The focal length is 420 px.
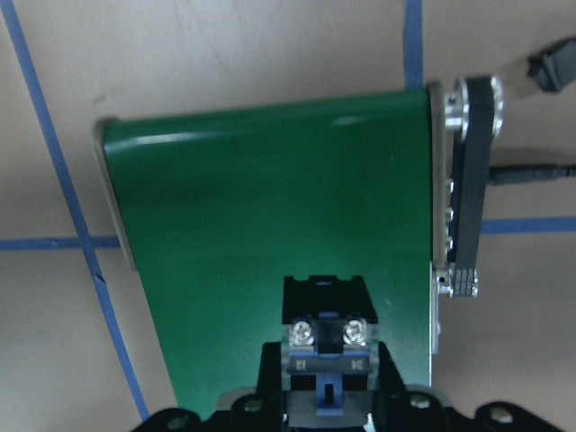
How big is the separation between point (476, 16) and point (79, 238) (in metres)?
0.298

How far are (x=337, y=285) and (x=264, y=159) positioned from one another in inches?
2.70

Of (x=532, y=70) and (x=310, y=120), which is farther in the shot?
(x=532, y=70)

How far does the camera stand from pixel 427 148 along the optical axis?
174 millimetres

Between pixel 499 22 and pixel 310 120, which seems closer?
pixel 310 120

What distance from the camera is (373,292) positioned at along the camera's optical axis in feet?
0.674

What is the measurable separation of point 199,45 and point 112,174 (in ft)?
0.313

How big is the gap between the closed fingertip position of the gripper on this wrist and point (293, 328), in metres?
0.041

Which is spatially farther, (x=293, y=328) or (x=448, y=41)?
(x=448, y=41)

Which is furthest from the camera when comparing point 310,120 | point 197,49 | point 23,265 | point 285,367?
point 23,265

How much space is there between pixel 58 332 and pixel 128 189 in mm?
224

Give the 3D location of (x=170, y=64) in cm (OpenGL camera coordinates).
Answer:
(-7.2, 9.2, -25.1)

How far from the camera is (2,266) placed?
13.40 inches

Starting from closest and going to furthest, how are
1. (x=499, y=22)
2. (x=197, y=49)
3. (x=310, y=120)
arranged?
(x=310, y=120) < (x=499, y=22) < (x=197, y=49)

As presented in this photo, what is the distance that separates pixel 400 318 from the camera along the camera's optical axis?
208mm

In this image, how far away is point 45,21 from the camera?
0.835 ft

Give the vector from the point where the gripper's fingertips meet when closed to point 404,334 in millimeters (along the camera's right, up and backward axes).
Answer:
(45, -2, -52)

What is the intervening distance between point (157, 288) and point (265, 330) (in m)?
0.062

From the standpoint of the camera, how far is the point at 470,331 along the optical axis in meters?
0.285

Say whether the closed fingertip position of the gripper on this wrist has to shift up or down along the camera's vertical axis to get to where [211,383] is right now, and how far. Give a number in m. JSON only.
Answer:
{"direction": "down", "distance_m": 0.041}

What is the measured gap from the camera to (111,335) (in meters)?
0.348

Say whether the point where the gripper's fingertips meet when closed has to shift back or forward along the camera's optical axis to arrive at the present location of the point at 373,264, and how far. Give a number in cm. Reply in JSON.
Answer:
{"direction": "forward", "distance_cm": 3.9}

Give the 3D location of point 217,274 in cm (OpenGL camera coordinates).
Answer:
(-3.8, -2.9, -21.6)

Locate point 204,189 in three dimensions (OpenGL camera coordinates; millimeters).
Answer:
(-41, 13, -199)

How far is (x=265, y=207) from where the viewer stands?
0.648ft

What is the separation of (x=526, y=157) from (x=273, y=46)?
157 mm

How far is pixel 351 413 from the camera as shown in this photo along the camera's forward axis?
5.07 inches
